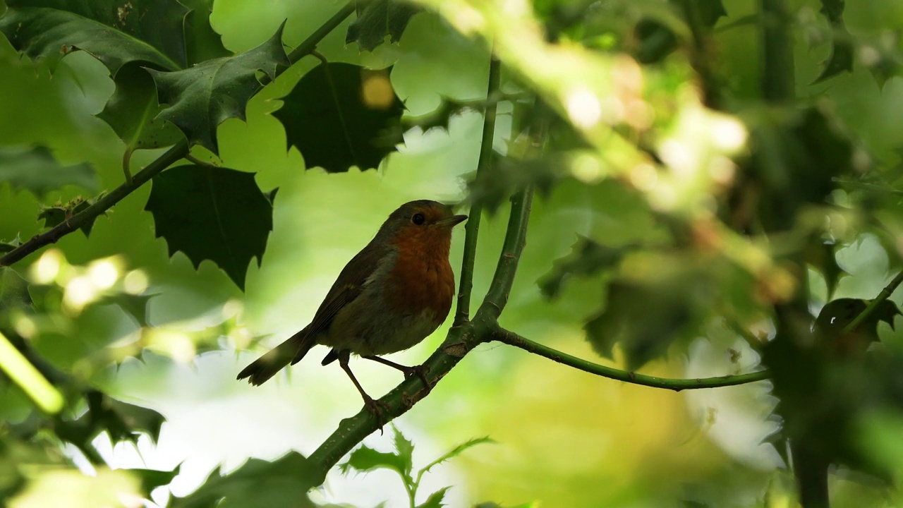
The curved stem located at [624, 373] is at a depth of 25.2in.
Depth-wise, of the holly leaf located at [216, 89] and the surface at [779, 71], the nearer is the surface at [779, 71].
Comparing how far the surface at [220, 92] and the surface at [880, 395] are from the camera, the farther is the surface at [220, 92].
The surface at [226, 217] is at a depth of 29.8in.
